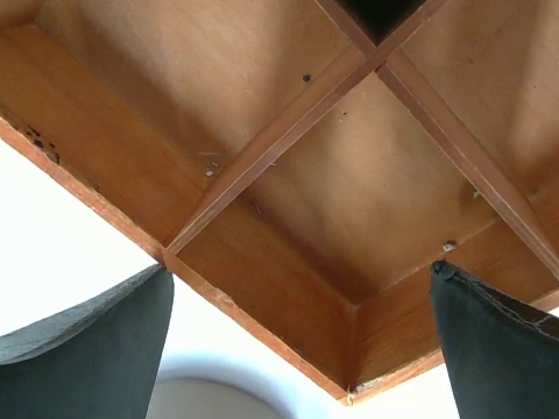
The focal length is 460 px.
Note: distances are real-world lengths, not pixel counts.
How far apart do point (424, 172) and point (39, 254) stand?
0.18 meters

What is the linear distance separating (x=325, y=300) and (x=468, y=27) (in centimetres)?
10.8

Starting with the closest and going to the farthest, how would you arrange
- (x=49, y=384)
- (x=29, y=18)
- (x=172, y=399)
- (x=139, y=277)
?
(x=49, y=384) < (x=139, y=277) < (x=29, y=18) < (x=172, y=399)

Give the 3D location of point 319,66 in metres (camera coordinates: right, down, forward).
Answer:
(0.013, -0.045, 0.144)

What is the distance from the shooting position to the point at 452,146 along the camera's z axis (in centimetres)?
12.0

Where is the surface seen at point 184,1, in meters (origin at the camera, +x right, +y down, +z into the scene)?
(-0.030, -0.066, 0.146)

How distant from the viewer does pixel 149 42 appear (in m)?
0.15

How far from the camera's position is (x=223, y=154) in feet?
0.55

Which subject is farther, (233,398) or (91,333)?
(233,398)

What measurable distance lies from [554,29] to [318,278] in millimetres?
117

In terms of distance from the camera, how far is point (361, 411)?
0.24 m

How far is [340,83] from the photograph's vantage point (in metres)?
0.12

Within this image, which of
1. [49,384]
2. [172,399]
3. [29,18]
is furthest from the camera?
[172,399]

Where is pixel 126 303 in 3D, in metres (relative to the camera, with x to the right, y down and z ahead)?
(-0.037, 0.023, 0.111)

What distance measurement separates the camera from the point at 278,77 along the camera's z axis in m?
0.15

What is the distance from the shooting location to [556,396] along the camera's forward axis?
0.07m

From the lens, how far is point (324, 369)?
0.16 m

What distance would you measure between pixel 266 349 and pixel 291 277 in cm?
7.0

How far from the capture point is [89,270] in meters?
0.22

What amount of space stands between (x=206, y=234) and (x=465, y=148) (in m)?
0.09

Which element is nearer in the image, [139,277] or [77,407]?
[77,407]
